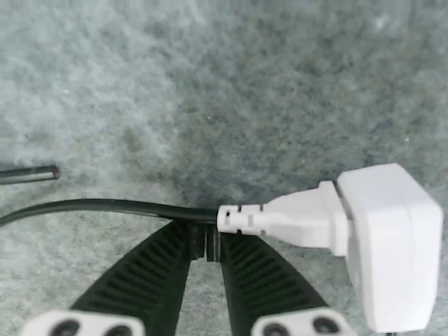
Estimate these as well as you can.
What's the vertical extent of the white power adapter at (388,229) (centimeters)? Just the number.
3.0
